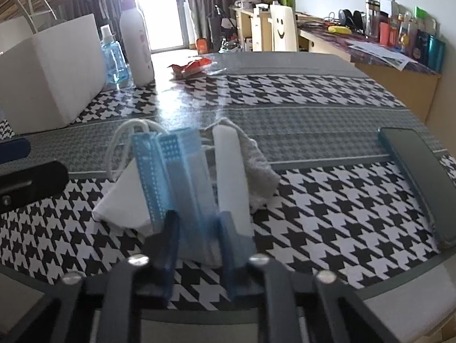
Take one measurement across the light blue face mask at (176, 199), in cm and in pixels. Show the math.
Real span ≈ 3.5 cm
Endpoints: (147, 206), (213, 191)
Apparent span = √((213 - 147)² + (206 - 191)²) = 68 px
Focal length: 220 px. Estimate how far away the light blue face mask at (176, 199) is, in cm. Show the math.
Distance from the camera = focal length · real span / apparent span = 220 · 3.5 / 68 = 11.3 cm
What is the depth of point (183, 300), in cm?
11.7
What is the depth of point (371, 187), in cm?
15.6
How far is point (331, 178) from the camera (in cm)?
17.2
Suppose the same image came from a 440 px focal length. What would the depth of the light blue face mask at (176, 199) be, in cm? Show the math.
Distance from the camera = focal length · real span / apparent span = 440 · 3.5 / 68 = 22.6 cm
